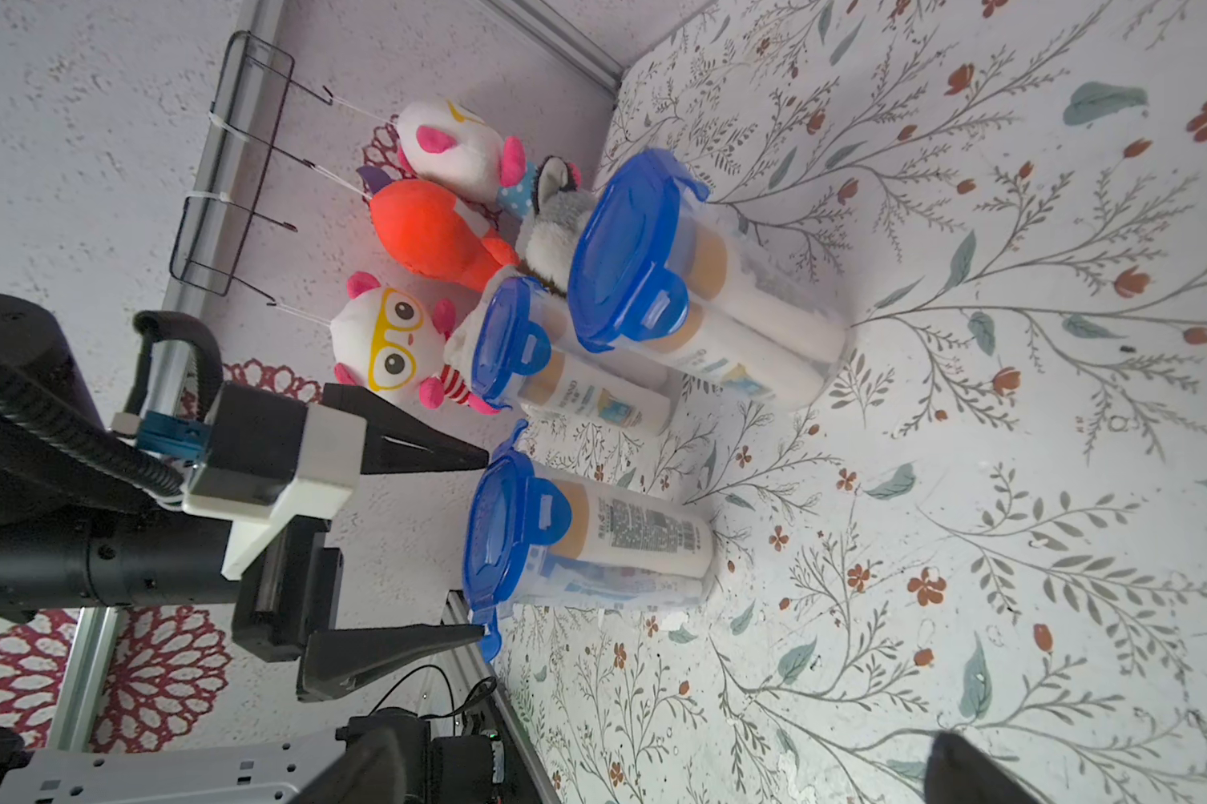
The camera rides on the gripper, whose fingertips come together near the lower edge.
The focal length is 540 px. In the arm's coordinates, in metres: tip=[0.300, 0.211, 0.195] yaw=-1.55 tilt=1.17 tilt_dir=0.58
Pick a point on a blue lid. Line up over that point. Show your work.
Blue lid: pixel (518, 516)
Spot straight below the gripper: (1063, 748)
Gap right in the picture ≈ -0.172 m
Gap up in the picture ≈ 0.099 m
Picture right, in the arm's axes = (cos(yaw), sin(yaw)) = (cos(-1.55), sin(-1.55)) = (0.021, -1.000)
Picture up, in the arm's axes = (-sin(yaw), cos(yaw)) = (1.000, 0.021)
Move = gap right · picture right + gap up · picture up = -0.172 · (0.021, -1.000) + 0.099 · (1.000, 0.021) = (0.095, 0.174) m
Target = tip + move = (0.300, 0.211) + (0.095, 0.174) = (0.395, 0.385) m
Length of the move = √(0.095² + 0.174²) = 0.198 m
Lined up before the move (within 0.02 m)? 0.198 ≥ 0.02, so no
